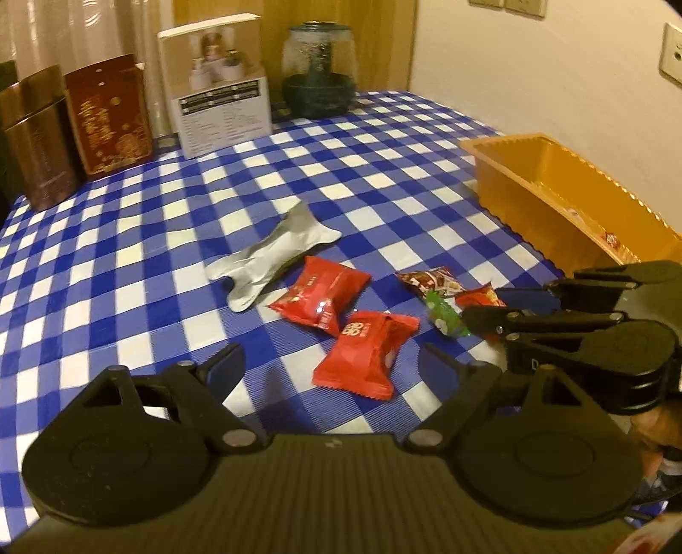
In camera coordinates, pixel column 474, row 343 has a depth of 197 millimeters.
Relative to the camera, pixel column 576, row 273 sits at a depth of 169 millimeters.
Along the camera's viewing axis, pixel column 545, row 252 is 255 millimeters out.
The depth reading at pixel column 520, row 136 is 322 millimeters.
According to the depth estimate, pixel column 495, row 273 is 245 millimeters from the camera.
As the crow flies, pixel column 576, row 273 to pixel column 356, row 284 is 158 millimeters.
